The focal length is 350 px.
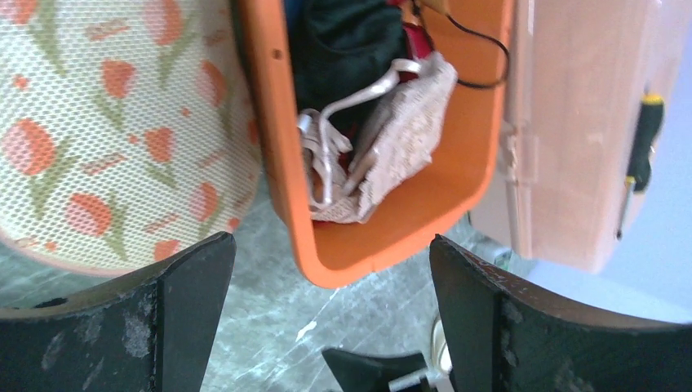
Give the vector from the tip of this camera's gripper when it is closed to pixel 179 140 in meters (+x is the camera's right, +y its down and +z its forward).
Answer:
(-0.104, -0.056, 0.085)

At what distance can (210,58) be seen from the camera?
0.761ft

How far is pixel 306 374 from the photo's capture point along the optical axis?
467 mm

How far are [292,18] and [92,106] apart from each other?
5.14 inches

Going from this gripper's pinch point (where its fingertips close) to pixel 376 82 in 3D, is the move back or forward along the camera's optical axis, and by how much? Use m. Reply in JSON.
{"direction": "forward", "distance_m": 0.098}

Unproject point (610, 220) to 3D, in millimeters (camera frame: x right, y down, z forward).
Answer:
(345, 29, 452)

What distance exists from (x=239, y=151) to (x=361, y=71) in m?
0.109

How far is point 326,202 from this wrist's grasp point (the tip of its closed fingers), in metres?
0.147

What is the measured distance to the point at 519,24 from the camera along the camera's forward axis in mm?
370

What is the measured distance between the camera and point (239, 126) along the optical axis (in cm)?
26.4

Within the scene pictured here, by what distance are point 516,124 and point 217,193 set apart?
0.359 metres

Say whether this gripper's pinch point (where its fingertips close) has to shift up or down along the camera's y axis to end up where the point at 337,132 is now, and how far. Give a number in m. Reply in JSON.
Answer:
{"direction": "up", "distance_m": 0.069}

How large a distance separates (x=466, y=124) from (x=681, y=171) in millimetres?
459

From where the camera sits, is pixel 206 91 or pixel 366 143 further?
pixel 366 143

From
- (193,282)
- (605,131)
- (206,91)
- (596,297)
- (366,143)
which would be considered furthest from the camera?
(596,297)

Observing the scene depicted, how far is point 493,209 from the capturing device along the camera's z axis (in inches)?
22.17

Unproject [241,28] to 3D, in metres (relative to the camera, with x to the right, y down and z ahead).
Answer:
(-0.074, -0.121, 0.250)

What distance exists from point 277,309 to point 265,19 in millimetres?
309

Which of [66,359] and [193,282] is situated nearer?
[66,359]

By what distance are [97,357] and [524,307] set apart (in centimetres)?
8.7

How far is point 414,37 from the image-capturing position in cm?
35.2

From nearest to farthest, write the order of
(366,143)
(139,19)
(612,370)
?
1. (612,370)
2. (139,19)
3. (366,143)

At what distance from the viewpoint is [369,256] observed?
0.316 metres

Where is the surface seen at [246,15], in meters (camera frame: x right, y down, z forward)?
(-0.063, -0.117, 0.224)

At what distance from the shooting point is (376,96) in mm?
251

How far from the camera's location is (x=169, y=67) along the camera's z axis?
0.710ft

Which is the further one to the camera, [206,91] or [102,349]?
[206,91]
